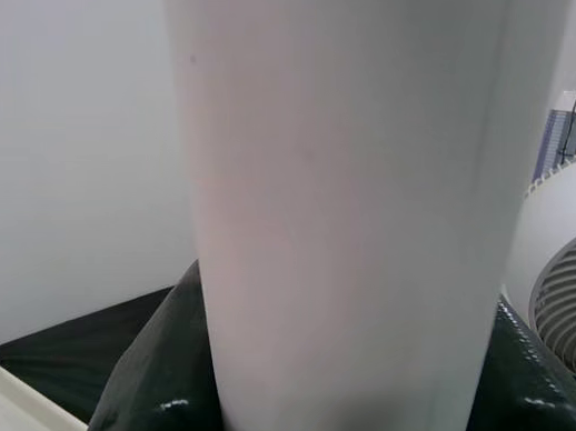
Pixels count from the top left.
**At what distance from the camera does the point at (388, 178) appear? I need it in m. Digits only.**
0.053

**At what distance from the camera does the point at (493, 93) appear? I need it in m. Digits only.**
0.050

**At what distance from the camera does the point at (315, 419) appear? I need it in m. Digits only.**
0.053

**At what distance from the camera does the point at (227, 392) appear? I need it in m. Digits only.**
0.056

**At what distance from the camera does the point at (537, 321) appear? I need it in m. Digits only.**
0.505

